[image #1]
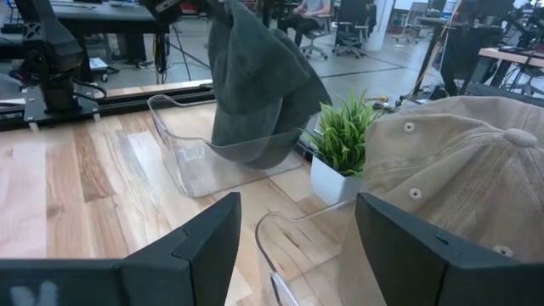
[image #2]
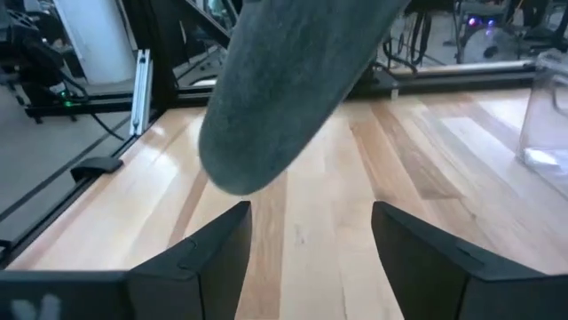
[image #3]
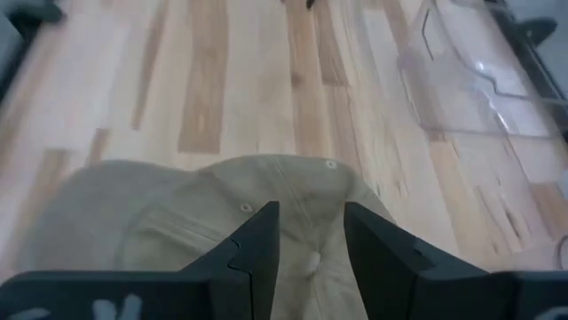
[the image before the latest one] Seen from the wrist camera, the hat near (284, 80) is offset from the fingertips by 0.011 meters to the left.
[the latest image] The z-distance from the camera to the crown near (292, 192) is 0.192 meters.
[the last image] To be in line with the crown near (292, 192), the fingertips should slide 0.006 meters to the left.
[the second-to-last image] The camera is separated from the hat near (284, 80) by 0.081 meters.
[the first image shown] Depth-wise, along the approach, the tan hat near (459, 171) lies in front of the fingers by 0.080 meters.
